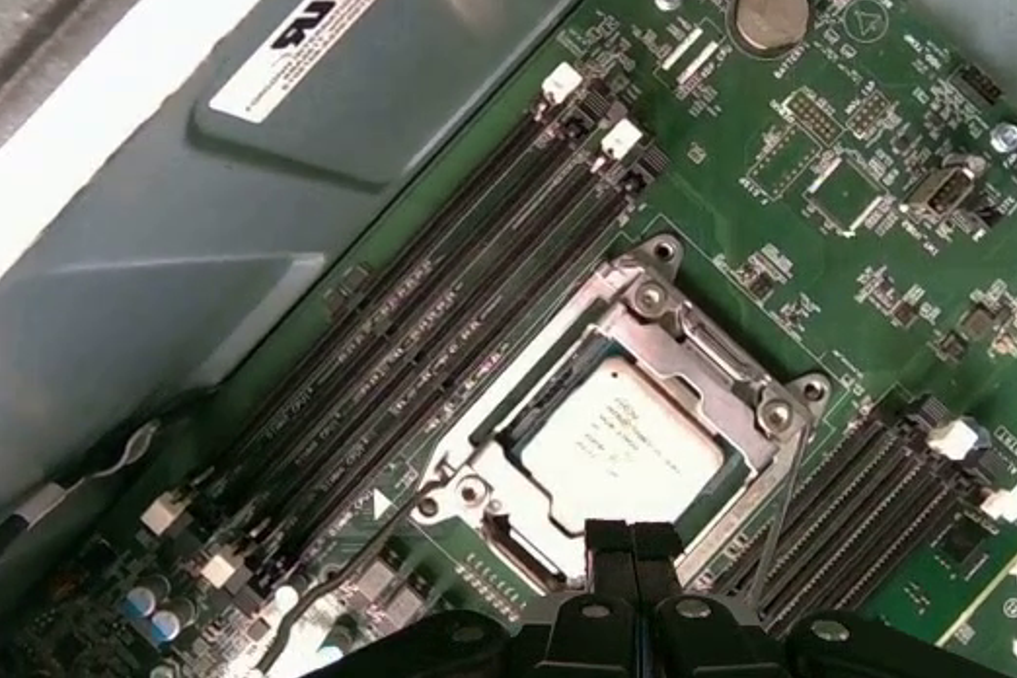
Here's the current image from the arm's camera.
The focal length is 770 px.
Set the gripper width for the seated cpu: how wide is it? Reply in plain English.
Close to 43 mm.

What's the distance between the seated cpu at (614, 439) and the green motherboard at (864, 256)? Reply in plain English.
roughly 84 mm

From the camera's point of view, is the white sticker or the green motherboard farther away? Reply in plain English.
It's the green motherboard.

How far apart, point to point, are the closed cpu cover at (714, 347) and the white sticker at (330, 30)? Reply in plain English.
I get 136 mm.

